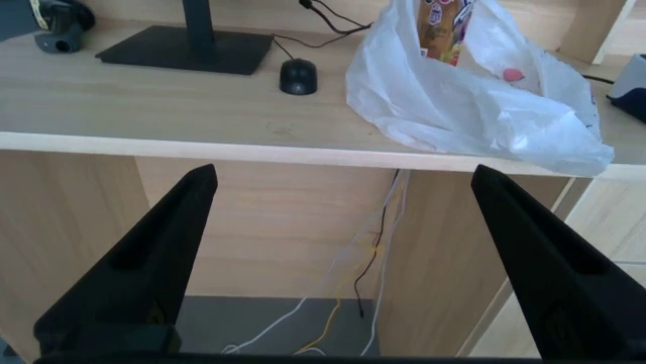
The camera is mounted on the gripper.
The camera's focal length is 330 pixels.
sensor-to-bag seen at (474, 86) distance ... 26.5 cm
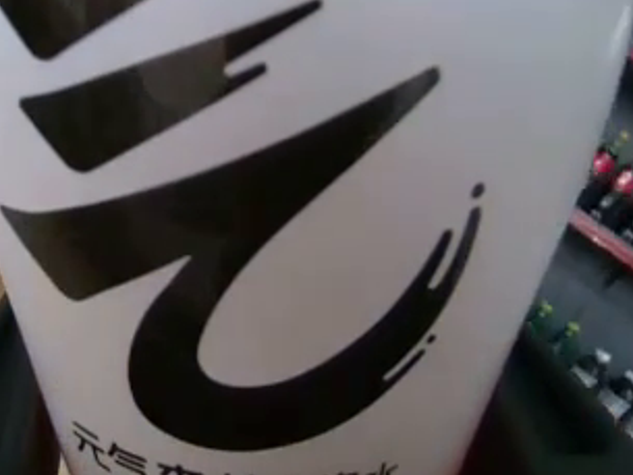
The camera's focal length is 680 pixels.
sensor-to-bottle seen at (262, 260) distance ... 6.0 cm
